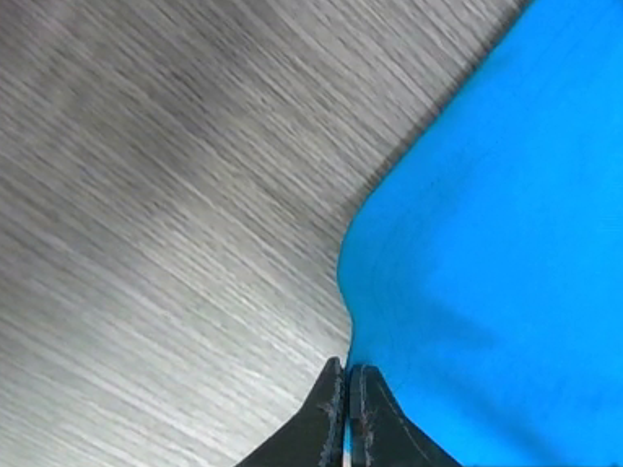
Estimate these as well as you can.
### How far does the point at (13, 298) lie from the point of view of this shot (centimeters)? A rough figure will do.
The depth is 19 cm.

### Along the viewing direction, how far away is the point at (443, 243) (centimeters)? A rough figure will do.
It's roughly 21 cm from the lens.

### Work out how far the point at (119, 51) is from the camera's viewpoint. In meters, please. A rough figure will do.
Close to 0.18 m.

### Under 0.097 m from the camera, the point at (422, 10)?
No

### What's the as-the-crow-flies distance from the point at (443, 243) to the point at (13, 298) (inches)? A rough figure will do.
Straight line: 5 in.

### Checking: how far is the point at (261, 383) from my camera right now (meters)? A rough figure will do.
It's about 0.21 m away.

